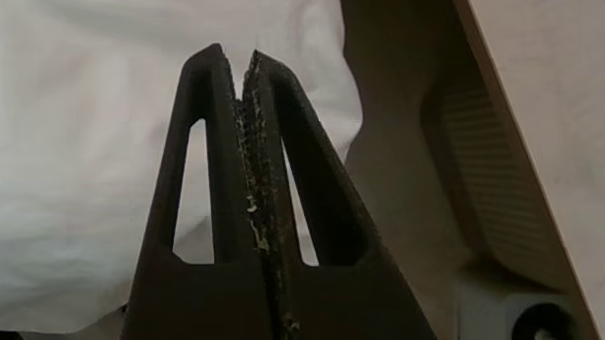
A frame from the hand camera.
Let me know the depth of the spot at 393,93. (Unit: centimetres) The spot at 393,93 sits about 90.3 centimetres away.
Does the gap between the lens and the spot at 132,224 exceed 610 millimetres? No.
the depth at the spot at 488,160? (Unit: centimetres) That's 73.6 centimetres.
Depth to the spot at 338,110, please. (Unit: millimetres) The depth is 376 millimetres.
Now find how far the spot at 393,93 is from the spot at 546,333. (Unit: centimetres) Close to 36.2 centimetres.
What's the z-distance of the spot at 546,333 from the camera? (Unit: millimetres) It's roughly 898 millimetres from the lens.
